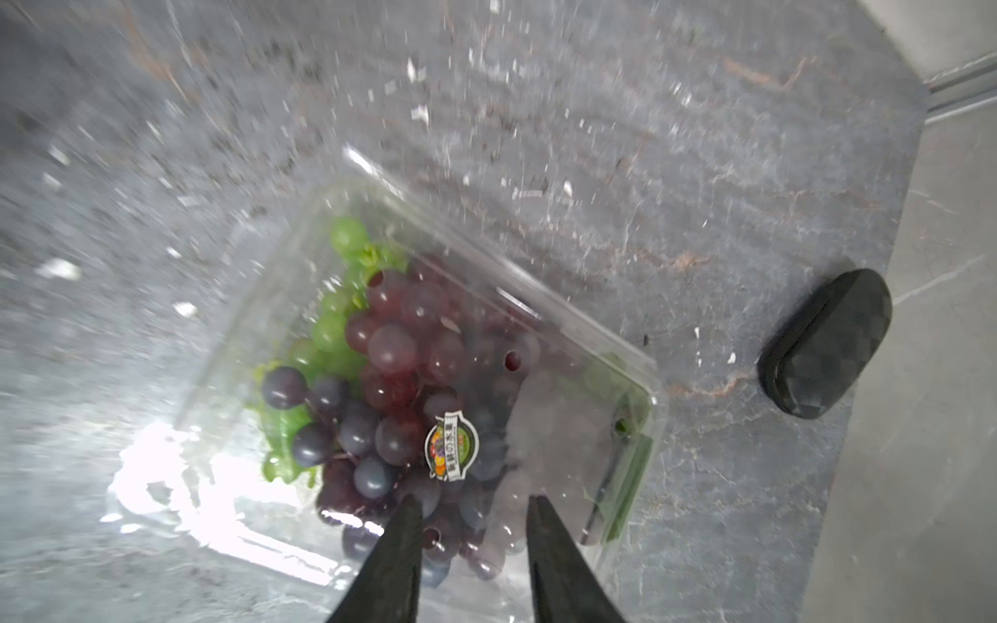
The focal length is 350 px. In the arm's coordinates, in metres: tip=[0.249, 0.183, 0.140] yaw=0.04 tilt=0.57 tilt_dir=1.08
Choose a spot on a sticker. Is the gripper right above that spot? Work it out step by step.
Sticker: pixel (452, 439)
Where the gripper would land: (445, 450)
Error right in the image ≈ 0.002 m
Error up in the image ≈ 0.004 m
Image right, in the arm's axes = (cos(yaw), sin(yaw)) = (cos(0.04), sin(0.04)) = (0.999, 0.040)
Image up, in the arm's axes = (-sin(yaw), cos(yaw)) = (-0.040, 0.999)
Move = error right × image right + error up × image up = 0.002 × (0.999, 0.040) + 0.004 × (-0.040, 0.999) = (0.002, 0.004) m
Target = tip + move = (0.249, 0.183) + (0.002, 0.004) = (0.251, 0.187) m
Length of the move = √(0.002² + 0.004²) = 0.004 m
Lined up (within 0.02 m)? 0.004 < 0.02, so yes
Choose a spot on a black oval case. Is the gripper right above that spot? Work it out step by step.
Black oval case: pixel (815, 360)
Where the gripper would land: (445, 450)
Error right in the image ≈ 0.335 m
Error up in the image ≈ 0.020 m
Image right, in the arm's axes = (cos(yaw), sin(yaw)) = (cos(0.04), sin(0.04)) = (0.999, 0.040)
Image up, in the arm's axes = (-sin(yaw), cos(yaw)) = (-0.040, 0.999)
Move = error right × image right + error up × image up = 0.335 × (0.999, 0.040) + 0.020 × (-0.040, 0.999) = (0.334, 0.033) m
Target = tip + move = (0.249, 0.183) + (0.334, 0.033) = (0.583, 0.216) m
Length of the move = √(0.334² + 0.033²) = 0.336 m
Lined up (within 0.02 m)? 0.336 ≥ 0.02, so no
